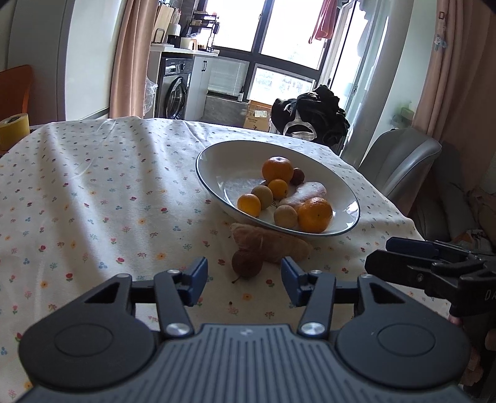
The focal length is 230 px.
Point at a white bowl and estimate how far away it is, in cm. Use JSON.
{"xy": [228, 167], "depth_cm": 30.7}
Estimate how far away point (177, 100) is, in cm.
176.5
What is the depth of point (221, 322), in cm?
15.4
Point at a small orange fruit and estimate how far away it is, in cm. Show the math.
Position in the image: (316, 211)
Edges: (297, 215), (332, 215)
Apparent size = 332 - 297 = 35 px
Physical size ≈ 3.8 cm
Distance = focal length × physical size / apparent size = 230 × 3.8 / 35 = 25.0 cm
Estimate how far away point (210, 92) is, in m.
2.62
